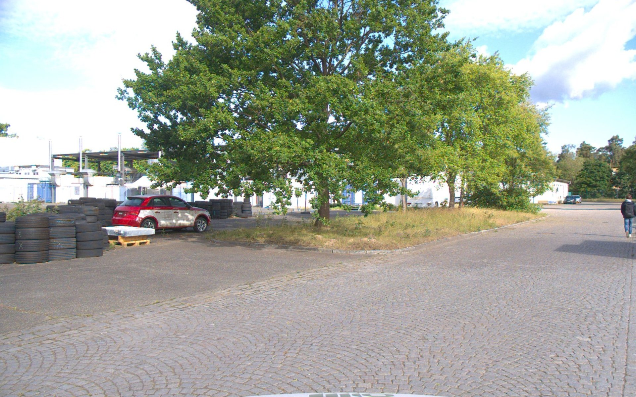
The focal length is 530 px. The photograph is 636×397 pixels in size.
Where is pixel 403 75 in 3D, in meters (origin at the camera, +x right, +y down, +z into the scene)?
(2.53, -3.57, 16.75)

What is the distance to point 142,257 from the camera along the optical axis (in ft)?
42.0

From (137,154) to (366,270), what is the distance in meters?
69.9

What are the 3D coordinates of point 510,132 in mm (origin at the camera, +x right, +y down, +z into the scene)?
(10923, -3486, 31238)

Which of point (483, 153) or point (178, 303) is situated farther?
point (483, 153)

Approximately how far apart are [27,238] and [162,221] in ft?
26.1

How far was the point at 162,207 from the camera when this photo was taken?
19913 mm

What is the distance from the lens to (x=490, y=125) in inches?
1244

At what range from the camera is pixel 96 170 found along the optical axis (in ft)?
259

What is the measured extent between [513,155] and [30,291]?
112ft

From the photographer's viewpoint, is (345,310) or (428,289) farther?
(428,289)

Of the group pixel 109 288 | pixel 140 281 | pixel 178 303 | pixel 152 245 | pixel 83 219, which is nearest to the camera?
pixel 178 303

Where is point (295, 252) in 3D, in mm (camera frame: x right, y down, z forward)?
(-750, 1520, 14796)

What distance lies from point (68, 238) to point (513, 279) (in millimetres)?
9953

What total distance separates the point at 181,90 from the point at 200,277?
6.71 meters

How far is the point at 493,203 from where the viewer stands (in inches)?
1593

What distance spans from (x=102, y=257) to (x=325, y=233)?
7.12 meters

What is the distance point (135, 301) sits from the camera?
306 inches

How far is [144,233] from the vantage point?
16453mm

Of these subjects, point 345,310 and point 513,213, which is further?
point 513,213

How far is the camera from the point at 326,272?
11311 mm

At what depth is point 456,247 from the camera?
16.9 meters

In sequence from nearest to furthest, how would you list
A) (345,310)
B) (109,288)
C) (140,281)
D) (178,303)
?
(345,310), (178,303), (109,288), (140,281)
